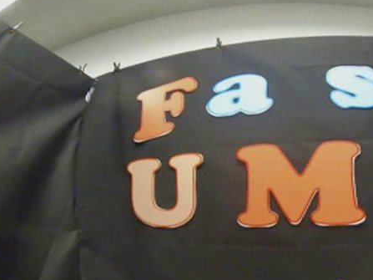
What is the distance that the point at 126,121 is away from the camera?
35.57 inches

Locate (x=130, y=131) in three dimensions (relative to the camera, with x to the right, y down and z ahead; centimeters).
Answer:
(-23.3, -5.0, 87.9)

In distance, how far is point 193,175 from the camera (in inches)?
26.99

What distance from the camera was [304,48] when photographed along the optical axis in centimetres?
69.0

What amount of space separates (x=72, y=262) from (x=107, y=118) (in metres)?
0.61

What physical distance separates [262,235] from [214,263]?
173 millimetres

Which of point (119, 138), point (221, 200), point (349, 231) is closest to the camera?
point (349, 231)

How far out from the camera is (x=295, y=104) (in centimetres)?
61.6

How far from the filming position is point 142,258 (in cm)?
69.0

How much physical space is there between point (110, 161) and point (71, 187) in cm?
20.9

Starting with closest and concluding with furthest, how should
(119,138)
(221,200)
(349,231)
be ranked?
(349,231), (221,200), (119,138)

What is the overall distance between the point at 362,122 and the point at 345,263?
42.9 centimetres

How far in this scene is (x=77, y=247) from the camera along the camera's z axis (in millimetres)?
738

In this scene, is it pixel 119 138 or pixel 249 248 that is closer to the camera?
pixel 249 248

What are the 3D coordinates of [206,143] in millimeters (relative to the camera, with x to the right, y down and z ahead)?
(65, 12, 704)

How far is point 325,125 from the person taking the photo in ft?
1.80

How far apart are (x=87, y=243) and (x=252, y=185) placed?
69.5 cm

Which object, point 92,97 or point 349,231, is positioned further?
point 92,97

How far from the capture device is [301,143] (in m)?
0.56

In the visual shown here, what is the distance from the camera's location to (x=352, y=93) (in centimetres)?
54.3

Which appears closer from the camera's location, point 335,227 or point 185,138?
point 335,227

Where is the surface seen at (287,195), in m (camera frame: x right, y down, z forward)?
(0.272, 0.144, 0.530)

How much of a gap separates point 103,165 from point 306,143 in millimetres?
743
